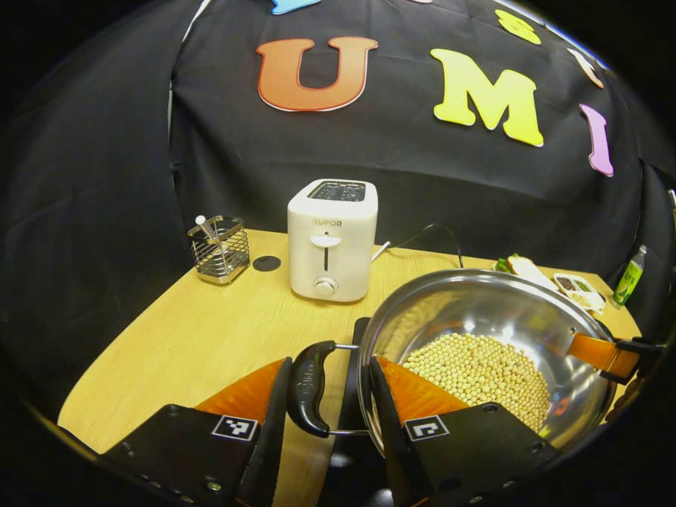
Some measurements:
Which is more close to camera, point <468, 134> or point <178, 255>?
Point <468, 134>

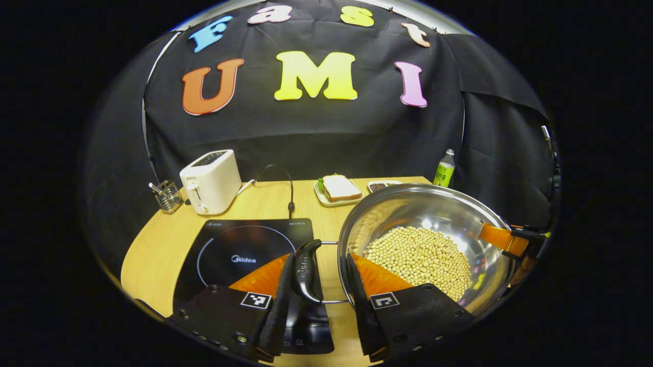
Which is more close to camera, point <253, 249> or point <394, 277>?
Point <394, 277>

